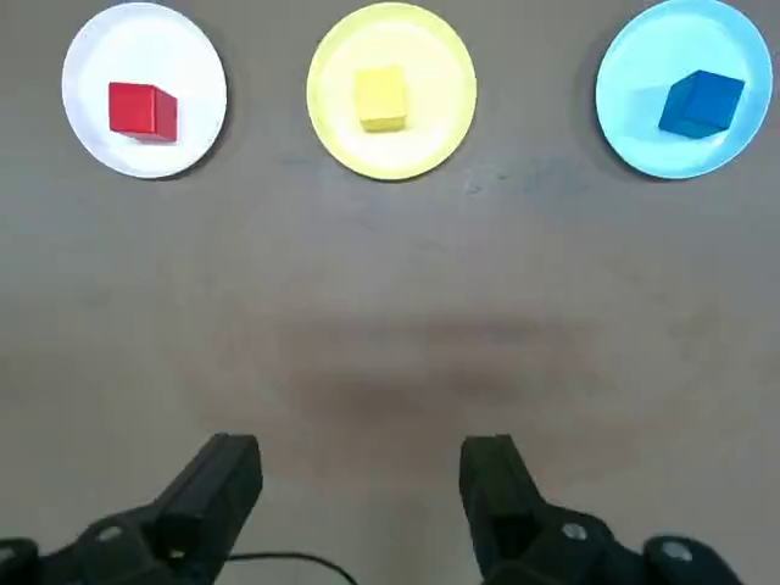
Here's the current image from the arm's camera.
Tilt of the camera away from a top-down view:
8 deg
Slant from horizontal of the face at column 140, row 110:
2 deg
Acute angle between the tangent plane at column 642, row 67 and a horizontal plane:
1 deg
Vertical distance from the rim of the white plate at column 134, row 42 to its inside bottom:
1 centimeter
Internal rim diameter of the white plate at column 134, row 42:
17 centimeters
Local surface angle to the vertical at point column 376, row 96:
89 deg
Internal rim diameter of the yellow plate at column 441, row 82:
17 centimeters
